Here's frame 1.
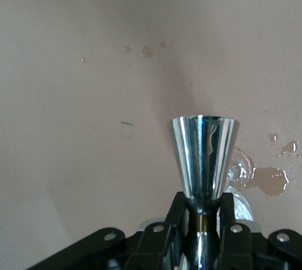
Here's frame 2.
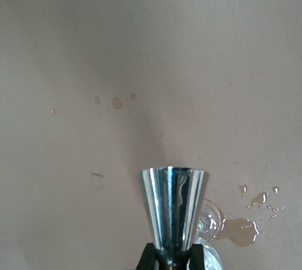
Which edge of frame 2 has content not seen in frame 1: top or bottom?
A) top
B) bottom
A) top
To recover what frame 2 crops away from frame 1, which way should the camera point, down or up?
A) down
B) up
A) down
